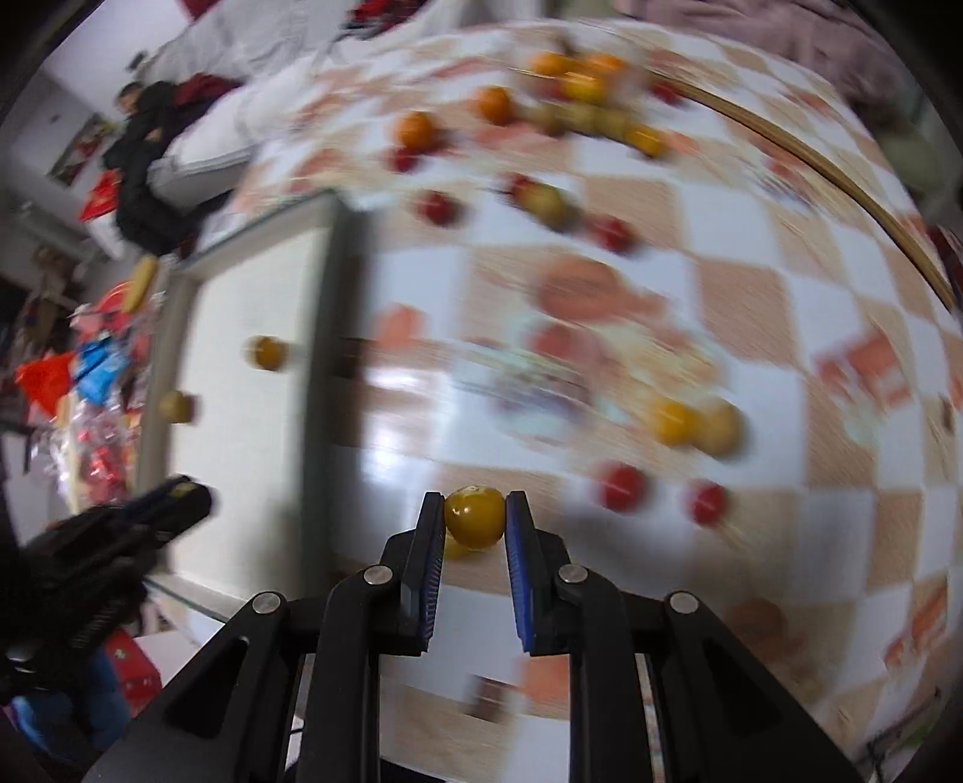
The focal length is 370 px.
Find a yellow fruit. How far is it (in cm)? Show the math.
Position in the image: (473, 509)
Opposite edges: (474, 485), (474, 549)
Apparent size = 549 - 485 = 64 px
Real size ≈ 2.1 cm
Distance = focal length * real size / apparent size = 370 * 2.1 / 64 = 12.1 cm
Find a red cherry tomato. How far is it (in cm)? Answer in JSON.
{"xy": [623, 485], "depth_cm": 13.8}
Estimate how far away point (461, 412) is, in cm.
18.5
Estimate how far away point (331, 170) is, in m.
0.271
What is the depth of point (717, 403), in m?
0.136
